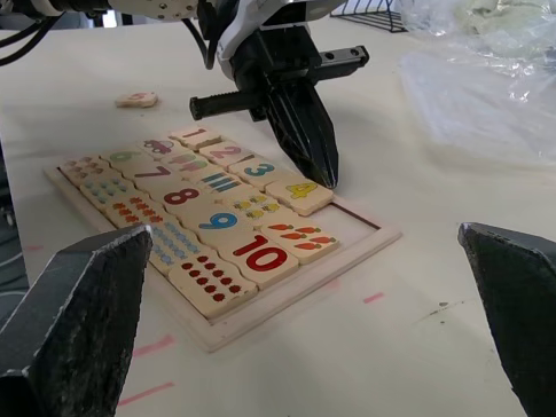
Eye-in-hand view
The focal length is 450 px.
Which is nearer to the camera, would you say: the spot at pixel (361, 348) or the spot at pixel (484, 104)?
The spot at pixel (361, 348).
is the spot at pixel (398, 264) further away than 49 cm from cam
No.
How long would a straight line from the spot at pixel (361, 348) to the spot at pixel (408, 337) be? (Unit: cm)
2.2 cm.
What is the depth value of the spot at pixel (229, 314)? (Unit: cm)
19.3 cm.
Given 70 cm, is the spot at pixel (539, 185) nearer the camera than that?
Yes.
